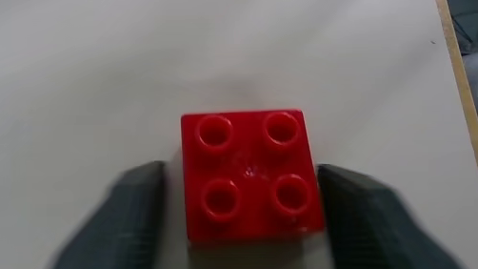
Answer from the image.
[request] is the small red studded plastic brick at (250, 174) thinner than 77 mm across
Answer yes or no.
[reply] Yes
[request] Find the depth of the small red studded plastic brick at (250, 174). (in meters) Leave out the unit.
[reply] 0.092
